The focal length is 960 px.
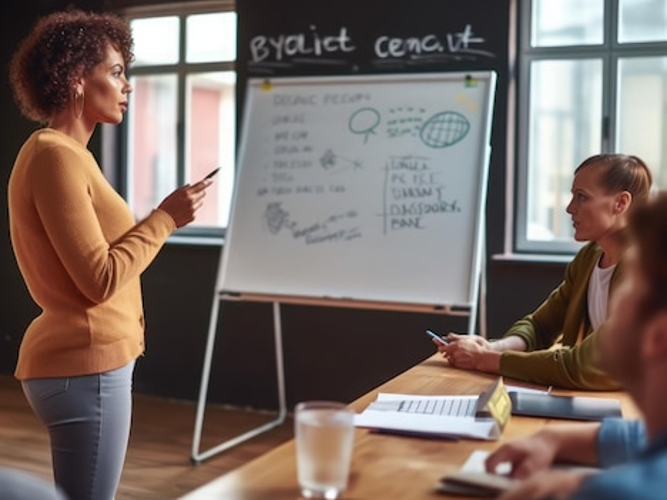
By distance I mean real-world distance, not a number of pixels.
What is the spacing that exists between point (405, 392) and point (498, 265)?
7.63 ft

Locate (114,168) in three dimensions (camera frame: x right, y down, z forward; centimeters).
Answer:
(-111, -41, 482)

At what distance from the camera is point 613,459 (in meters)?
1.26

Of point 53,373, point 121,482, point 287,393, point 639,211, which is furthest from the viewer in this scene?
point 287,393

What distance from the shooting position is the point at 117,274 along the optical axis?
1.70 metres

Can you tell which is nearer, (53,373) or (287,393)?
(53,373)

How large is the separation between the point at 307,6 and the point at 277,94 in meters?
0.57

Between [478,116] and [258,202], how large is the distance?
0.94 m

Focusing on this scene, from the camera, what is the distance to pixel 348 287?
3641 millimetres

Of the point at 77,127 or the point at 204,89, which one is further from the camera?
the point at 204,89

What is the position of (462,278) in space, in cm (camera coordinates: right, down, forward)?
(46, 10, 346)

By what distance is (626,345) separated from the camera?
37.5 inches

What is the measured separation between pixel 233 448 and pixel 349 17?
1.90 meters

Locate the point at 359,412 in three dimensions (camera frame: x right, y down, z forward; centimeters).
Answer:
(4, 26, 155)

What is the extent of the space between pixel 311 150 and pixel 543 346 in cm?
176

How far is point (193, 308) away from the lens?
181 inches

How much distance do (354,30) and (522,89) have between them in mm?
776

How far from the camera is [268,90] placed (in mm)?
3928

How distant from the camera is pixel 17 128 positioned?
501cm

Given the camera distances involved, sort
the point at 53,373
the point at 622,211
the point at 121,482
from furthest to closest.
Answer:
the point at 121,482
the point at 622,211
the point at 53,373

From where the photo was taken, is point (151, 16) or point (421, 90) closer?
point (421, 90)

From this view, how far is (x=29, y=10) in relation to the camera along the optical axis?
4928mm

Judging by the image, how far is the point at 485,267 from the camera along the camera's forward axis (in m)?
3.83
